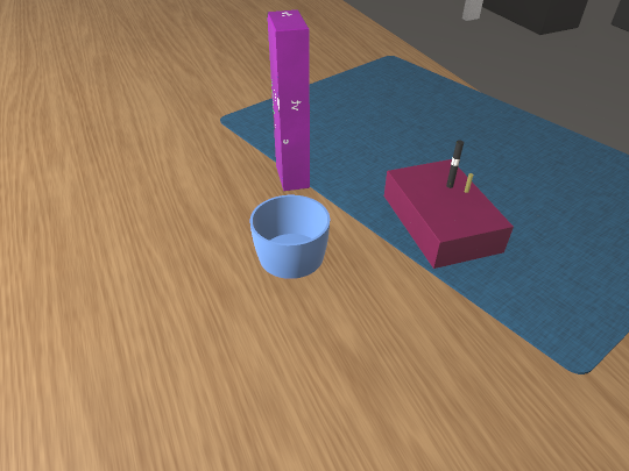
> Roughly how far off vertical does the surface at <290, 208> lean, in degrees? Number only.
4
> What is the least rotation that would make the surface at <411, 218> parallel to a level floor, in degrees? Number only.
90
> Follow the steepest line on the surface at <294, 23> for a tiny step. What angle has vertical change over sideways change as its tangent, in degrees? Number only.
1
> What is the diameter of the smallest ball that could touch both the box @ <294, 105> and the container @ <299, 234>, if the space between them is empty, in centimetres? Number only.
6
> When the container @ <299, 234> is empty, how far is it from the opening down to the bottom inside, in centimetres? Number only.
4
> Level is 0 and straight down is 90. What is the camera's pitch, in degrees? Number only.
41
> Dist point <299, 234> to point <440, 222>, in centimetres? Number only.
13
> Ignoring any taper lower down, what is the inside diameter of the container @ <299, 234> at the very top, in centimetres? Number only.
6
